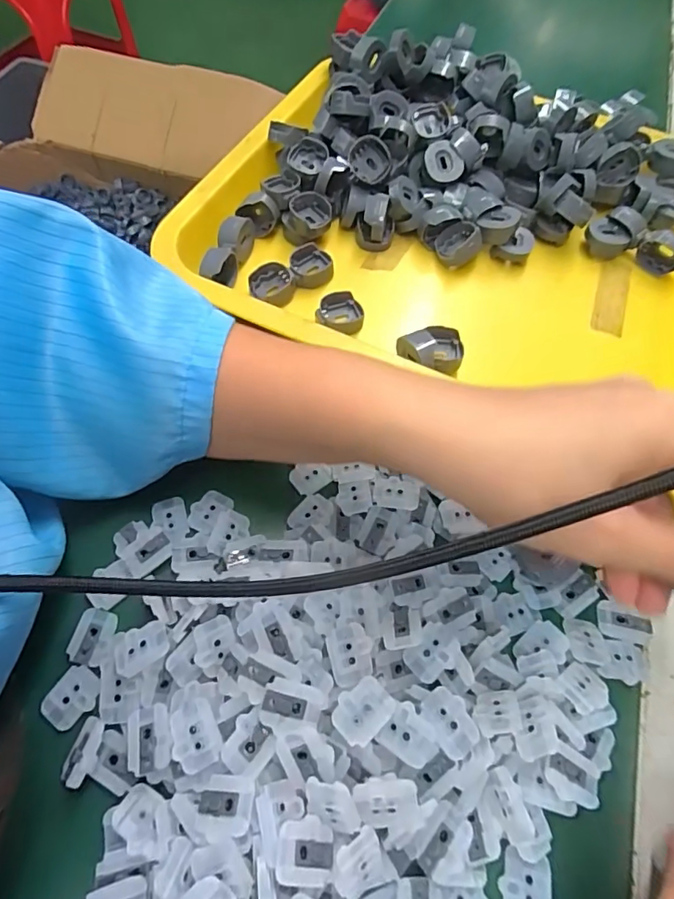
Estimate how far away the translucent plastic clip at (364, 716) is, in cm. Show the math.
Endpoints: (338, 732), (386, 690)
True size ≈ 2.3 cm
Size in pixels = √((386 - 338)² + (732 - 690)²) = 64 px
Focal length ≈ 510 px
Distance = focal length · true size / size in pixels = 510 · 2.3 / 64 = 18.3 cm
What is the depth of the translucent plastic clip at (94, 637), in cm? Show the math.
Endpoints: (104, 610), (78, 665)
True size ≈ 2.6 cm
Size in pixels = √((104 - 78)² + (665 - 610)²) = 61 px
Distance = focal length · true size / size in pixels = 510 · 2.6 / 61 = 21.7 cm
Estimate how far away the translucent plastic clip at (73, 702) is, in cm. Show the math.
Endpoints: (94, 673), (50, 724)
True size ≈ 2.7 cm
Size in pixels = √((94 - 50)² + (724 - 673)²) = 67 px
Distance = focal length · true size / size in pixels = 510 · 2.7 / 67 = 20.6 cm
